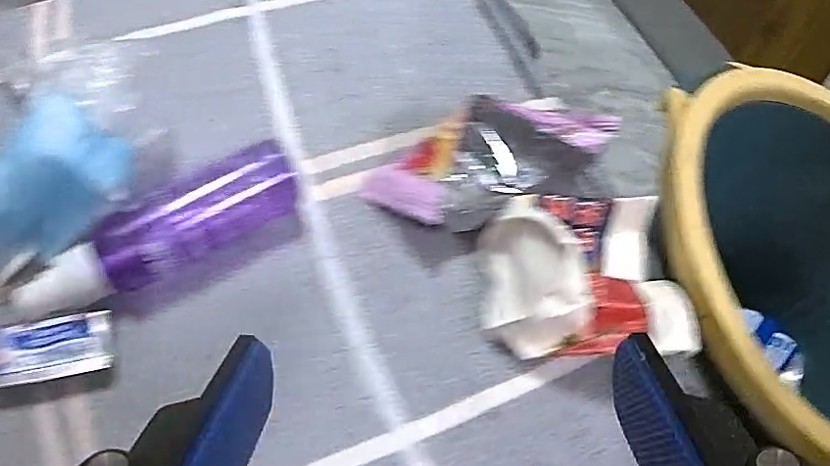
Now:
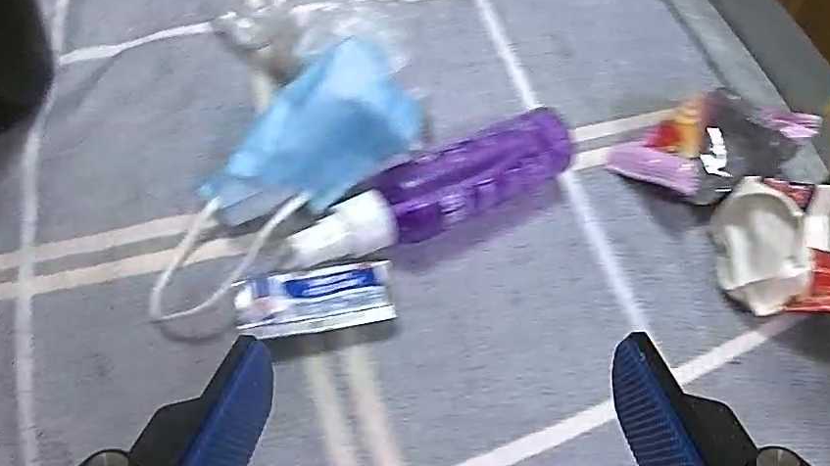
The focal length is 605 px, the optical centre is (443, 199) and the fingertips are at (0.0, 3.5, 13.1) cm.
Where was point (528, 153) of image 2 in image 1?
[239, 192]
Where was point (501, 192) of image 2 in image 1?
[214, 234]
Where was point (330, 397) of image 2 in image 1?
[54, 446]
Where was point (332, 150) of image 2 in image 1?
[46, 205]
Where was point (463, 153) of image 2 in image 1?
[170, 197]
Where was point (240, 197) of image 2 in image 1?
out of view
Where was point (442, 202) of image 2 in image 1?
[144, 250]
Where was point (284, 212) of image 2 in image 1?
[12, 268]
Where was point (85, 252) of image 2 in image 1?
out of view
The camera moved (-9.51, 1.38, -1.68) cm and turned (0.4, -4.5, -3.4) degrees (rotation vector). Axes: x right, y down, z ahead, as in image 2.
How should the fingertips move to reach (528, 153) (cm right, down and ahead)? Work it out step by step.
In image 1: (239, 192)
Lens distortion: small
Without the rotation = (239, 192) rotated by (-0.4, 4.5, 3.4) degrees = (291, 186)
Shift in x = 291 - 528 = -237 px
Pixels from centre = 291 - 443 = -152 px
Depth = (focal length × move right - pixels from centre × move ahead) / shift = (605 × (-9.51) - (-152) × (-1.68)) / (-237) = (-5753.55 - 255.36) / (-237) = -6008.91 / (-237) = 25.4 cm
Right of the camera = (x - centre x) × depth / focal length = (528 - 443) × 25.4 / 605 = 3.6 cm
Down from the camera = (y - centre y) × depth / focal length = (153 - 199) × 25.4 / 605 = -1.9 cm
From the fingertips = (right, down, depth) - fingertips = (3.6, -1.9, 25.4) - (0.0, 3.5, 13.1) = (3.6, -5.4, 12.3) cm
Between the fingers? no
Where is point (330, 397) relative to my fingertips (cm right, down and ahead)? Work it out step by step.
In image 1: (54, 446)
Lens distortion: too large to triangulate
Depth ≈ 20.4 cm
Right of the camera ≈ -4.0 cm
Down from the camera ≈ 7.1 cm
From the fingertips = (right, down, depth) - fingertips = (-4.0, 7.1, 20.4) - (0.0, 3.5, 13.1) = (-4.0, 3.6, 7.3) cm
Between the fingers? no
